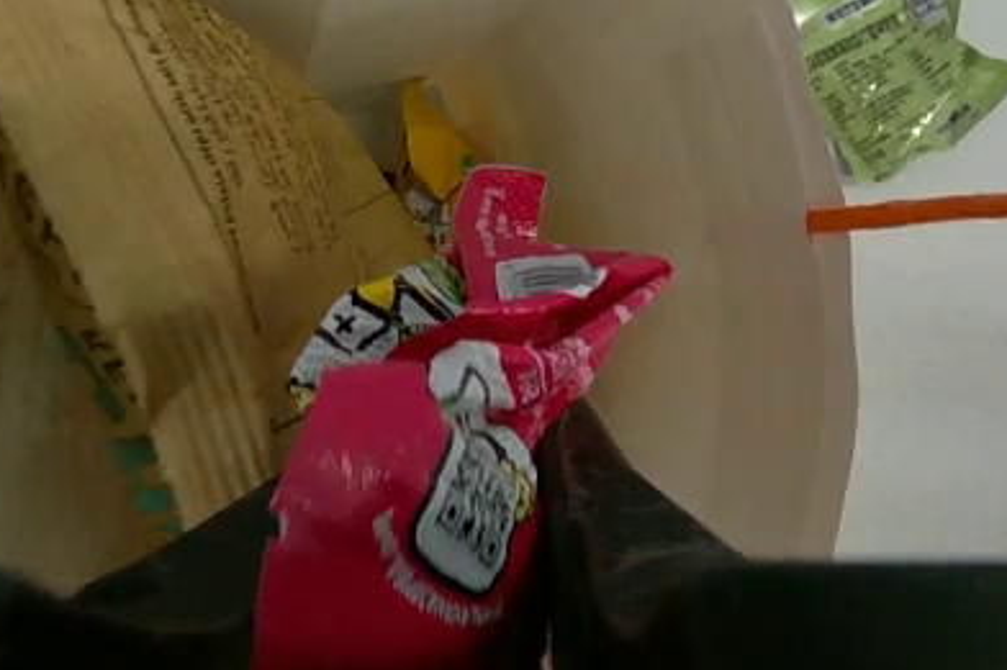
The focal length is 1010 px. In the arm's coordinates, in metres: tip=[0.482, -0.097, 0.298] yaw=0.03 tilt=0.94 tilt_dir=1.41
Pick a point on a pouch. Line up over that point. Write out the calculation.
Pouch: at (140, 219)
Where the gripper would land: (346, 356)
Gap right in the image ≈ -0.048 m
Gap up in the image ≈ 0.026 m
Image right, in the arm's axes = (cos(yaw), sin(yaw)) = (cos(0.03), sin(0.03)) = (1.000, 0.030)
Image up, in the arm's axes = (-sin(yaw), cos(yaw)) = (-0.030, 1.000)
Move = gap right × image right + gap up × image up = -0.048 × (1.000, 0.030) + 0.026 × (-0.030, 1.000) = (-0.049, 0.025) m
Target = tip + move = (0.482, -0.097) + (-0.049, 0.025) = (0.433, -0.072) m
Distance to move = √((-0.049)² + 0.025²) = 0.055 m
Lined up before the move (within 0.02 m)? 0.055 ≥ 0.02, so no
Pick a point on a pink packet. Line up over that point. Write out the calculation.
Pink packet: at (402, 632)
Where the gripper would land: (346, 356)
Gap right in the image ≈ -0.019 m, after correcting for the viewing angle (in raw pixels, the point is right of the landing spot)
Gap up in the image ≈ -0.013 m
Image right, in the arm's axes = (cos(yaw), sin(yaw)) = (cos(0.03), sin(0.03)) = (1.000, 0.030)
Image up, in the arm's axes = (-sin(yaw), cos(yaw)) = (-0.030, 1.000)
Move = gap right × image right + gap up × image up = -0.019 × (1.000, 0.030) + (-0.013) × (-0.030, 1.000) = (-0.019, -0.014) m
Target = tip + move = (0.482, -0.097) + (-0.019, -0.014) = (0.463, -0.111) m
Distance to move = √((-0.019)² + (-0.014)²) = 0.024 m
Lined up before the move (within 0.02 m)? 0.024 ≥ 0.02, so no
